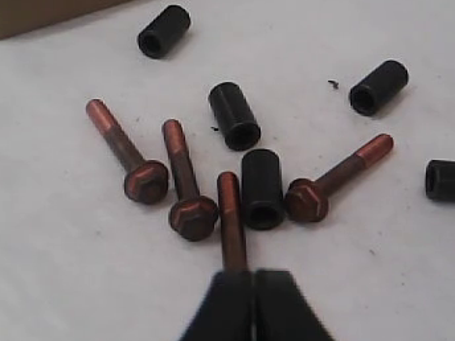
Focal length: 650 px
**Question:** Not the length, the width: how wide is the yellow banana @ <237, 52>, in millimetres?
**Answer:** This image doesn't seem to have a yellow banana in it.

**Question:** The sleeve @ <262, 188> length, in millimetres?
**Answer:** Roughly 36 millimetres.

